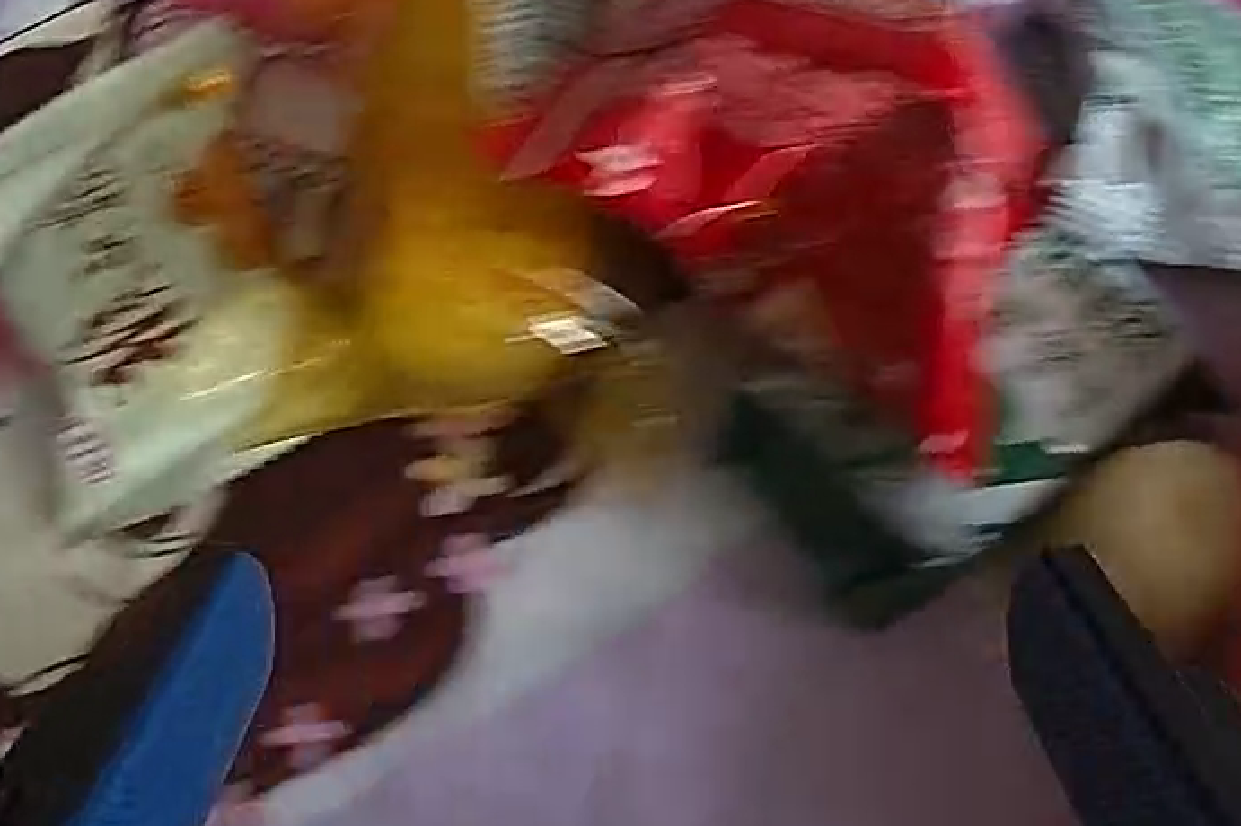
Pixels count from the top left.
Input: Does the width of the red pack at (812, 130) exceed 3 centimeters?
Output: yes
